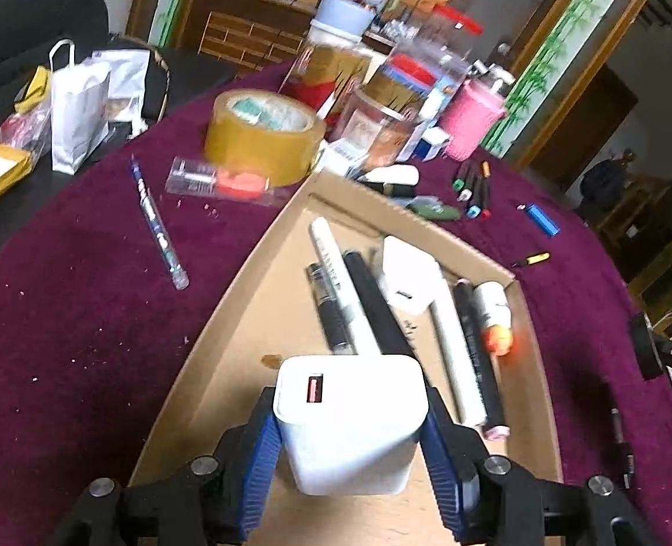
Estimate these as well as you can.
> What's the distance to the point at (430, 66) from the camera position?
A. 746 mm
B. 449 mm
B.
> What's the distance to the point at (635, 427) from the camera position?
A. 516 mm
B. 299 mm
B.
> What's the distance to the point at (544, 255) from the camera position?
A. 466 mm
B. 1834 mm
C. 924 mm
A.
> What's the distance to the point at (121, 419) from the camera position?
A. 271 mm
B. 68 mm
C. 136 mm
C.
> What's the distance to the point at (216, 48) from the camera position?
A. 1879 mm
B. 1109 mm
B.
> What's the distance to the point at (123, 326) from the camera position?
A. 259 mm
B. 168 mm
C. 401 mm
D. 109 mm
B.
